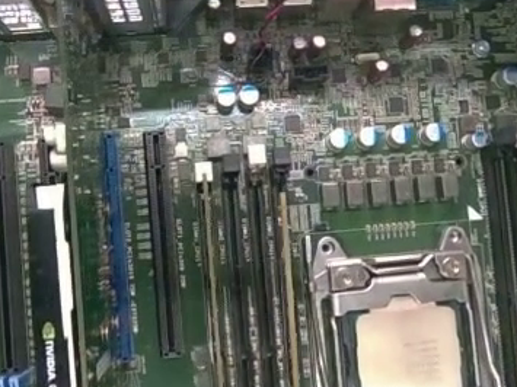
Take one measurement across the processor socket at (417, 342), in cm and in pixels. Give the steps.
True size ≈ 7.6 cm
Opposite edges: (314, 350), (490, 338)
Size in the image = √((490 − 314)² + (350 − 338)²) = 176 px
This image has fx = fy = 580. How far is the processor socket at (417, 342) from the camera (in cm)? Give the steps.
Distance = focal length × true size ÷ size in the image = 580 × 7.6 ÷ 176 = 25.0 cm
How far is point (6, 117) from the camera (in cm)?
23.2
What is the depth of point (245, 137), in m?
0.237
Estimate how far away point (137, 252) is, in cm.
23.4
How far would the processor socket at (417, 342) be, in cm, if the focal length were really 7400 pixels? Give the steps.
Distance = focal length × true size ÷ size in the image = 7400 × 7.6 ÷ 176 = 319.5 cm
